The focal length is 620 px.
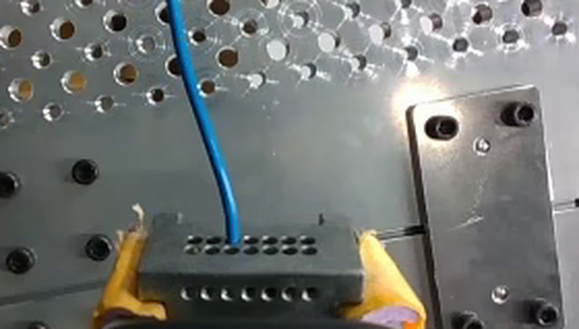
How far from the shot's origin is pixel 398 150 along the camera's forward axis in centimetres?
25.3

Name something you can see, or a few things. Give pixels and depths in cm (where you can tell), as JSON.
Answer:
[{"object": "black connector", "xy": [255, 263], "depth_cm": 11.2}, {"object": "blue cable", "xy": [193, 81]}]

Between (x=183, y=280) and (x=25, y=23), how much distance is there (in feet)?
0.534

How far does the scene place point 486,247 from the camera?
10.10 inches

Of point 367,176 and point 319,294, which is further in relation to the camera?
point 367,176

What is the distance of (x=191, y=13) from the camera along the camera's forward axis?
237mm

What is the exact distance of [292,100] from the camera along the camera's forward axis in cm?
24.6

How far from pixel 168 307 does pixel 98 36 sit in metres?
0.152

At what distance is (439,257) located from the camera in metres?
0.255

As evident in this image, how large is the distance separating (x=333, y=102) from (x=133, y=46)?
0.266ft

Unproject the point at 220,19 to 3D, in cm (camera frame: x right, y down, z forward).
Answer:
(-2.7, -5.6, 23.9)

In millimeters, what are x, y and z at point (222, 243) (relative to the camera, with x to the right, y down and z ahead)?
(-13, 15, 118)

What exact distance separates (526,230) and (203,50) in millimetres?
147

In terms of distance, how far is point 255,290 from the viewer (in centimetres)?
11.1

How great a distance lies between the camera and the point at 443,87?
0.829 ft

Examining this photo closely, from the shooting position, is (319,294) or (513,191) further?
(513,191)

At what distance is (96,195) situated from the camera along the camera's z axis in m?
0.239

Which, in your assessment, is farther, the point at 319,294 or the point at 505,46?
the point at 505,46
